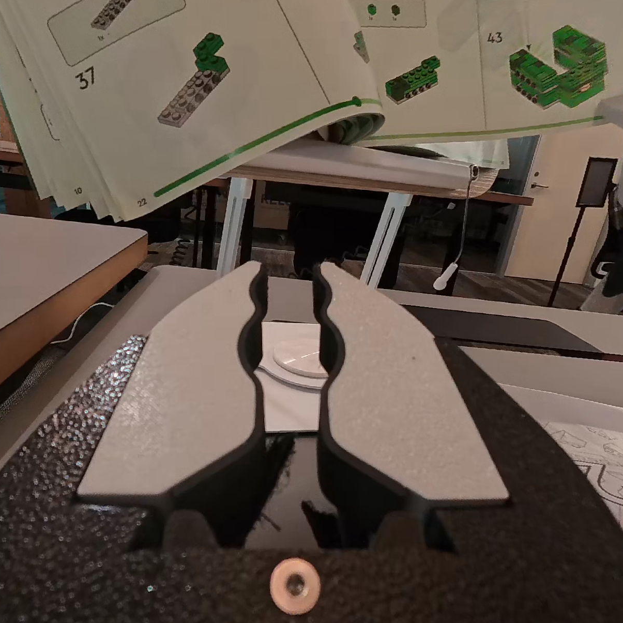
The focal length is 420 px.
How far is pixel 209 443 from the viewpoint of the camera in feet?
0.233

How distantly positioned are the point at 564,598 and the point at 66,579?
6.3cm

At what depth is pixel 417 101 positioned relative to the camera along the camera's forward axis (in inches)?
9.96

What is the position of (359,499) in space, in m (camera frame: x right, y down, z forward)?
(0.008, 0.032, 0.073)

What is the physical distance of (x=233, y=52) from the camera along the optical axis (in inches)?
6.45

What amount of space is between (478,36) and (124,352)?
0.281m

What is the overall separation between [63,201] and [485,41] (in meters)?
0.257

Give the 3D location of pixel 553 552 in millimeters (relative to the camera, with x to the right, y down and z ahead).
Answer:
(32, 32, 60)

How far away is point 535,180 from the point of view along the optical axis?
3.999 m

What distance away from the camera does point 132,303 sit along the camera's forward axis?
41.2 cm

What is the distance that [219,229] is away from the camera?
3.509 m

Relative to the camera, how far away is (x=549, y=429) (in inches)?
11.13

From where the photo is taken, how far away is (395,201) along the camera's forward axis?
1.130ft

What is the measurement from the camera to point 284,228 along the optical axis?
12.546 feet

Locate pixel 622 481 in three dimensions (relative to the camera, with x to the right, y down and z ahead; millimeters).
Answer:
(159, 87, 229)
